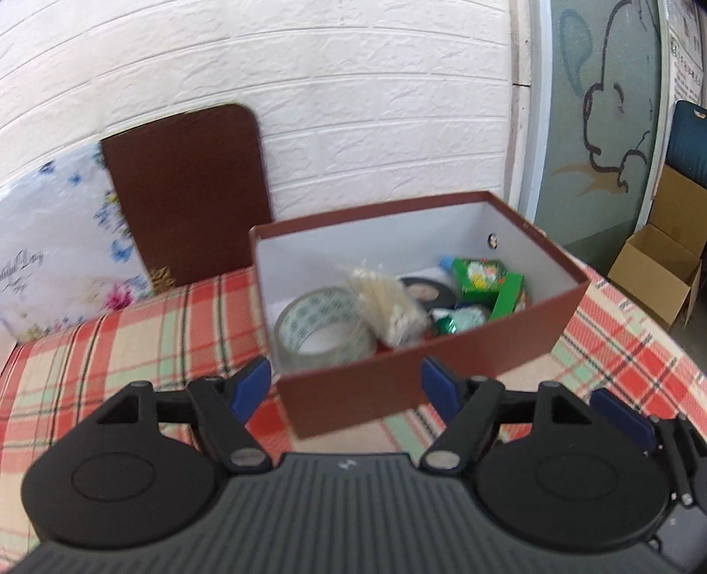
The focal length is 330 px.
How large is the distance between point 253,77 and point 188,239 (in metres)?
0.24

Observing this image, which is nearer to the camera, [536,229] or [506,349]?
[506,349]

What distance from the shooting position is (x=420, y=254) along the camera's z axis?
1.342 feet

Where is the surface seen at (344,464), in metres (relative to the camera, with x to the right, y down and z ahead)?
(0.000, 0.035, 0.059)

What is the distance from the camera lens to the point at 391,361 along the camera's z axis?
0.696 ft

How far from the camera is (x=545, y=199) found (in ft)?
2.18

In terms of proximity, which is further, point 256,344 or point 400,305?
point 256,344

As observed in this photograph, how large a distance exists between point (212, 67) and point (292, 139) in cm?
15.8

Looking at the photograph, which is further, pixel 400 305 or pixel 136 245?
pixel 136 245

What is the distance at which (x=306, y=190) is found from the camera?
485 millimetres

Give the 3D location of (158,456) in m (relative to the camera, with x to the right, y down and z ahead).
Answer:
(-0.039, 0.036, 0.054)

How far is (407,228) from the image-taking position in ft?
1.25

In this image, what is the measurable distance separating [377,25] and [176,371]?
1.755 ft

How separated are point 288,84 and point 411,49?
0.666ft

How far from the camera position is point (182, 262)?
0.44m

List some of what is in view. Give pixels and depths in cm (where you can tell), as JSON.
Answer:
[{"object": "floral packet", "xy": [58, 247]}, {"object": "glass door", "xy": [596, 110]}, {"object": "clear tape roll", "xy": [322, 329]}, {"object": "plaid cloth", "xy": [110, 345], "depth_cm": 35.9}, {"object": "brown box", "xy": [392, 384], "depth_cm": 23.5}, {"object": "brown lid", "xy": [185, 189], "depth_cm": 39.3}]

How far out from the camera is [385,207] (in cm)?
35.7

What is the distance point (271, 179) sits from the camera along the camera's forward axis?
455 mm
